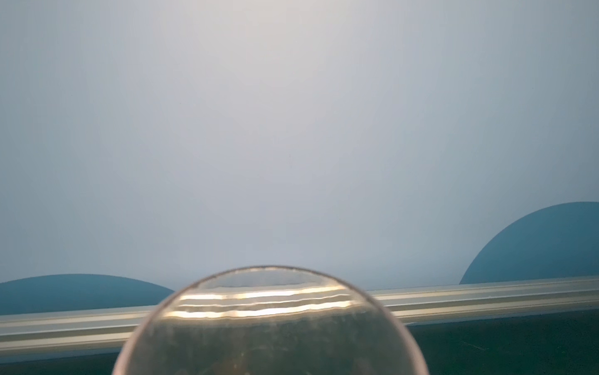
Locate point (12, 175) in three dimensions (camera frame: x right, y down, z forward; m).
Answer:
(-0.274, -0.012, 0.239)

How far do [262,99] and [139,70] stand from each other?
0.112 m

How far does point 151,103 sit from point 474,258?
451 mm

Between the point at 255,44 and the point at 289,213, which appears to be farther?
the point at 289,213

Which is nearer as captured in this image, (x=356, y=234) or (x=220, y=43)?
(x=220, y=43)

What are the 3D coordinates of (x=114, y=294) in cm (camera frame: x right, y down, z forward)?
(-22.1, 11.9, 30.0)

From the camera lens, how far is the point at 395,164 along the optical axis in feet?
1.119

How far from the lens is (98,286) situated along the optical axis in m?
0.292

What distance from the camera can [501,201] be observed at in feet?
1.304

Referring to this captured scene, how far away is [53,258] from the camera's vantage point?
0.270m

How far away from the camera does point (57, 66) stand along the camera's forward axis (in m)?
0.228

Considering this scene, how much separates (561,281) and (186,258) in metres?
0.554

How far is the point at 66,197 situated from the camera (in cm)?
25.7

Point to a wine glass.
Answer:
(271,334)

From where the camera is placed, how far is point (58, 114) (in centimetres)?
23.7

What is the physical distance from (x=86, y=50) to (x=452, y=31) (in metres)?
0.337

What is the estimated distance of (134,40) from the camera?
238mm

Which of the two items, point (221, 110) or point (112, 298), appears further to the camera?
point (112, 298)
